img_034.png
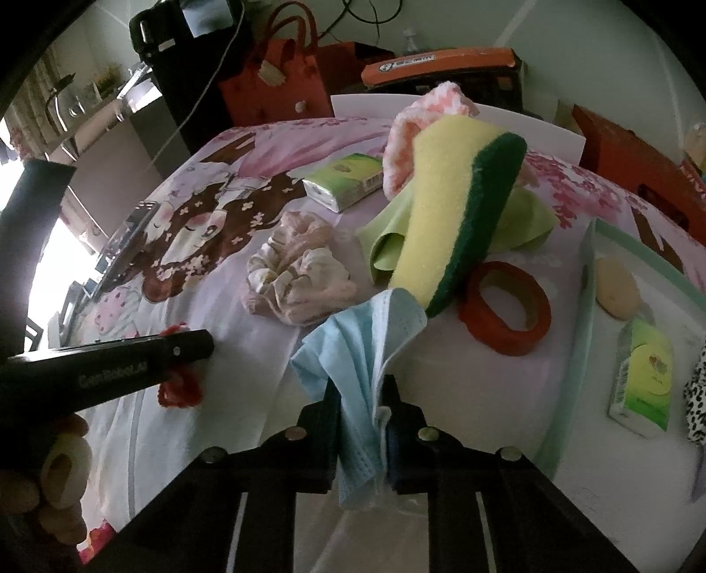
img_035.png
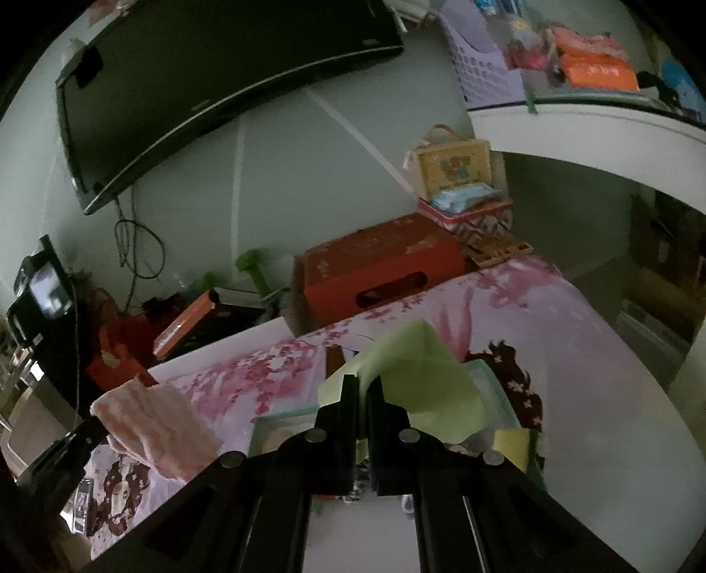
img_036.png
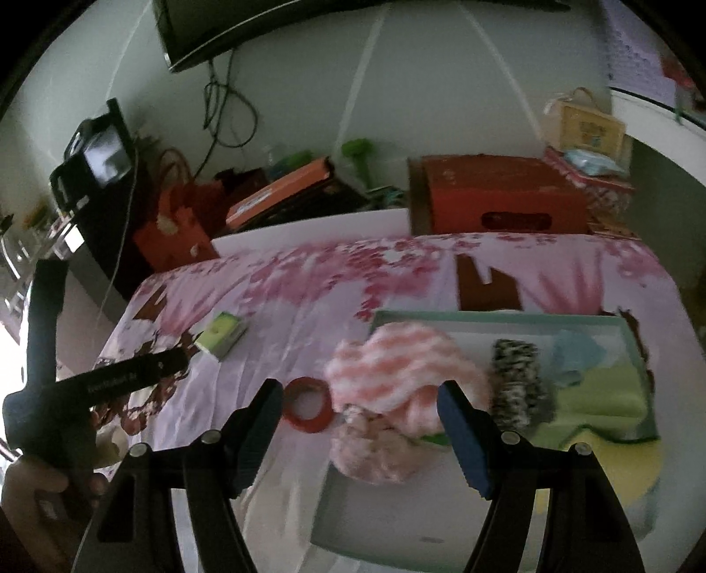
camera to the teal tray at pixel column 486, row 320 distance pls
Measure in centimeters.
25.5
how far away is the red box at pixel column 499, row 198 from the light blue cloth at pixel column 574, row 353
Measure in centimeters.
32.9
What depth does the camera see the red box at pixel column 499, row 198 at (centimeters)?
40.7
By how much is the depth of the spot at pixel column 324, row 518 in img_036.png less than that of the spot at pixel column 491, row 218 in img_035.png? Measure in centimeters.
38.3
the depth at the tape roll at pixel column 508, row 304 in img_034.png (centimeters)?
15.0
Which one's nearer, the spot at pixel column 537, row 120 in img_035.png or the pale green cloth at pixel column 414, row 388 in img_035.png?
pale green cloth at pixel column 414, row 388 in img_035.png
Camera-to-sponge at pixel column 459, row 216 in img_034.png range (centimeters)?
9.6
